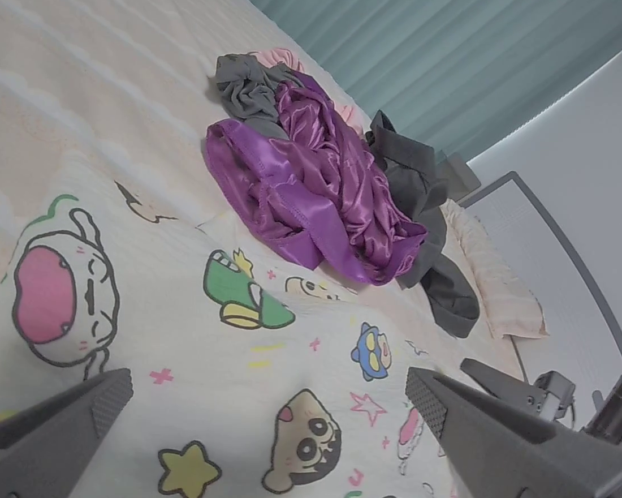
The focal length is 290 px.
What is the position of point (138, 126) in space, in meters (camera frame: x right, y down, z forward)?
(-0.121, -0.087, 0.175)

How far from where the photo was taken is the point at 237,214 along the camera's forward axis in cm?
21.4

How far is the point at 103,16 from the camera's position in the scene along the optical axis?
0.644 feet

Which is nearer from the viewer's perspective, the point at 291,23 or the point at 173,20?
the point at 173,20

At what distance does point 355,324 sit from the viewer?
0.194 m

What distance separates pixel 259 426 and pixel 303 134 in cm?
27.0

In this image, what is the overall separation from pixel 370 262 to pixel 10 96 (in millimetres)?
338

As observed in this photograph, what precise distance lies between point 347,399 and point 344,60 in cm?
158.0

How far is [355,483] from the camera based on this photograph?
118 mm

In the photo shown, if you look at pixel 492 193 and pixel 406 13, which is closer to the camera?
pixel 406 13

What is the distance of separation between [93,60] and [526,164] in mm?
1960

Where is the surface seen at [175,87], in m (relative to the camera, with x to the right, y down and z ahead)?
(-0.123, -0.151, 0.231)

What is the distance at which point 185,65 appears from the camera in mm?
266

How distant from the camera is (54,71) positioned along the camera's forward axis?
0.432 feet

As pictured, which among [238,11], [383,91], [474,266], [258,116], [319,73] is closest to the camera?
[258,116]

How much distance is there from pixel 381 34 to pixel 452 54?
1.341 ft

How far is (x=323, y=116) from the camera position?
30.7cm

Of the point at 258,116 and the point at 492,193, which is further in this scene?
the point at 492,193

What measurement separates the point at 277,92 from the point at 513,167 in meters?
1.759

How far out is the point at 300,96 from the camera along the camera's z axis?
0.302 metres

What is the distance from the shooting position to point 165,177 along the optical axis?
175mm

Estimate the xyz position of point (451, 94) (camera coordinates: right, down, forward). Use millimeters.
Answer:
(828, -862, 1493)

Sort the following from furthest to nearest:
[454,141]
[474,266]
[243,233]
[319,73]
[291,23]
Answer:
1. [454,141]
2. [291,23]
3. [474,266]
4. [319,73]
5. [243,233]
